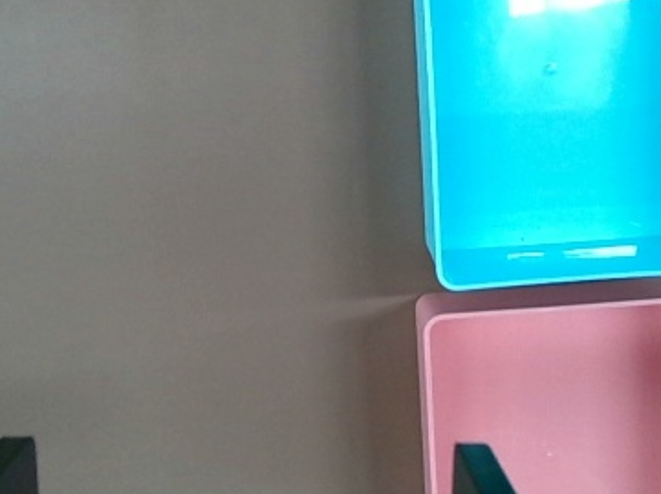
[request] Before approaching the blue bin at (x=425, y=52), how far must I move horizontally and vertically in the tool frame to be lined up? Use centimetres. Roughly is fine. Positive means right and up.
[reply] 11, 13
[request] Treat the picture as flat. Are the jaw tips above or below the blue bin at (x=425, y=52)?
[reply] below
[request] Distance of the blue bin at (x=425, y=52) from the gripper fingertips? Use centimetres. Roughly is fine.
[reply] 40
